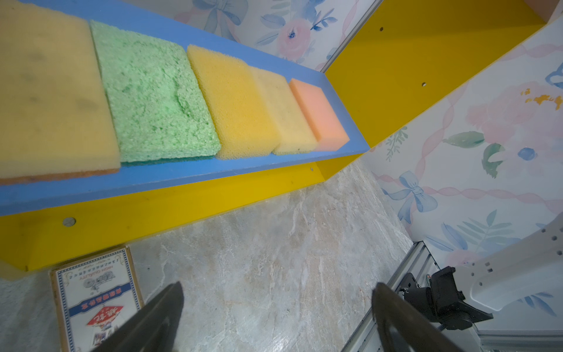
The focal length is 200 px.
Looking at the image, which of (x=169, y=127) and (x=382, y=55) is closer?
(x=169, y=127)

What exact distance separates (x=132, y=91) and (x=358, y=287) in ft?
1.56

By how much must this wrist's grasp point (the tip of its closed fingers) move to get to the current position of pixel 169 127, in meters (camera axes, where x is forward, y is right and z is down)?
(0.055, -0.081, -0.089)

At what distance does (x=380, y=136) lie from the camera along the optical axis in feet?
1.30

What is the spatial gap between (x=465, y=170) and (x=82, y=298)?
0.86 metres

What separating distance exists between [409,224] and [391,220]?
139 millimetres

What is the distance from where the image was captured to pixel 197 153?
0.537ft

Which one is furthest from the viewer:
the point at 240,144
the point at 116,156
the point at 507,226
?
the point at 507,226

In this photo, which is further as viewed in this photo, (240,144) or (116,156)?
(240,144)

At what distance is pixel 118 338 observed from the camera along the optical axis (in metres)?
0.06

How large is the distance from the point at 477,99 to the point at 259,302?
2.447ft

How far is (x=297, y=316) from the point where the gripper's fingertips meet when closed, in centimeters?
26.6

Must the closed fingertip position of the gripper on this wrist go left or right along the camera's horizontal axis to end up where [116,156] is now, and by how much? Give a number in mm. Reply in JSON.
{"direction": "left", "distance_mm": 97}

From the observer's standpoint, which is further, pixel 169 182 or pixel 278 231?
pixel 278 231

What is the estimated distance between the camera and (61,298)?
176 mm

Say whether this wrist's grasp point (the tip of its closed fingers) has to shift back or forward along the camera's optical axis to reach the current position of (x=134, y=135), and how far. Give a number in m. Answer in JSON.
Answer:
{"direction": "forward", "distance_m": 0.038}

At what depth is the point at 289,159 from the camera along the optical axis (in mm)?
246

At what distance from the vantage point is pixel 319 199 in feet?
1.56

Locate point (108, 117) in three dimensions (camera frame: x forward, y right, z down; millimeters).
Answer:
(127, -109, -38)

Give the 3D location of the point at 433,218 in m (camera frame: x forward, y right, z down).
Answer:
(0.661, 0.527, 0.119)

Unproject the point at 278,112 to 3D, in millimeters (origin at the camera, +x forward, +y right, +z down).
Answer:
(239, 2, -78)

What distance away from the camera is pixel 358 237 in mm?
495

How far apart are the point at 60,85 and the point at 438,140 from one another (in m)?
0.82

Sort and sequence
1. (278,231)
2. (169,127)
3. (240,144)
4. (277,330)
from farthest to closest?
(278,231), (277,330), (240,144), (169,127)

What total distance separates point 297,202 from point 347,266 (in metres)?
0.17

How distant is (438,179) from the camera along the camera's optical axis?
25.02 inches

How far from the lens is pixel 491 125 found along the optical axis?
53.6cm
